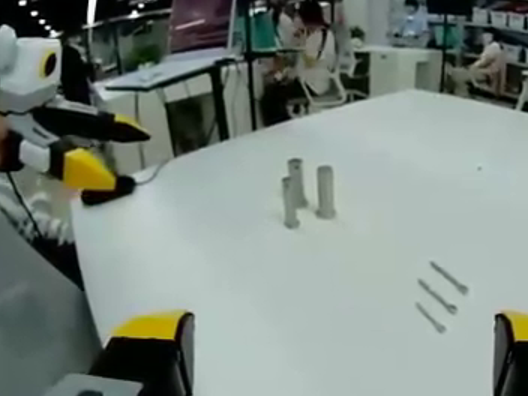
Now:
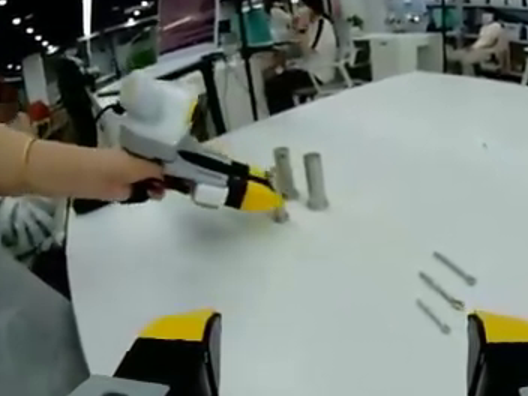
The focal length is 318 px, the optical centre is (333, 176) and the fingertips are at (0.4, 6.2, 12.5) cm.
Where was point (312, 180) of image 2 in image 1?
[323, 191]
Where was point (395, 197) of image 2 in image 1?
[396, 211]
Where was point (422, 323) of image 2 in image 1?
[420, 325]
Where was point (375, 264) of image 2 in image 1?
[378, 270]
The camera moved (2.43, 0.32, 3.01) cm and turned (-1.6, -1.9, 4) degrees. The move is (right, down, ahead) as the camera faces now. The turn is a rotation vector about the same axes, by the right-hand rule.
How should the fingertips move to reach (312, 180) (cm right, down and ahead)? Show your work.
Match in image 1: (323, 191)
Lens distortion: small
Without the rotation = (323, 191) rotated by (1.6, 1.9, -4) degrees = (334, 182)
Parallax in x = 334 - 312 = 22 px
Pixels from centre = 334 - 333 = 1 px
Depth = (focal length * move right - pixels from centre * move ahead) / parallax = (318 * 2.43 - 1 * 3.01) / 22 = (772.74 - 3.01) / 22 = 769.73 / 22 = 35.0 cm
Right of the camera = (x - centre x) * depth / focal length = (312 - 333) * 35.0 / 318 = -2.3 cm
Down from the camera = (y - centre y) * depth / focal length = (180 - 176) * 35.0 / 318 = 0.4 cm
Offset = (right, down, depth) - fingertips = (-2.3, 0.4, 35.0) - (0.4, 6.2, 12.5) = (-2.7, -5.8, 22.5) cm
Between the fingers? no
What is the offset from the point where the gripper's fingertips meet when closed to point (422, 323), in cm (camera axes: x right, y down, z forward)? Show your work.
Match in image 1: (420, 325)
Lens distortion: too large to triangulate
Estimated depth ≈ 21.2 cm
Right of the camera ≈ 6.6 cm
Down from the camera ≈ 10.9 cm
Offset = (right, down, depth) - fingertips = (6.6, 10.9, 21.2) - (0.4, 6.2, 12.5) = (6.2, 4.7, 8.7) cm
Between the fingers? no
